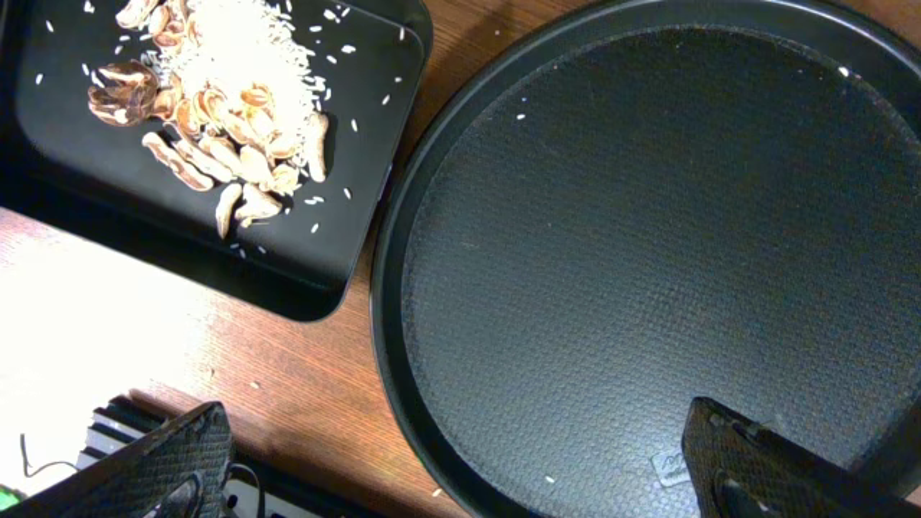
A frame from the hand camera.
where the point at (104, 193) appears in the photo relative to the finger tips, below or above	above
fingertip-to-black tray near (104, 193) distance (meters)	0.32
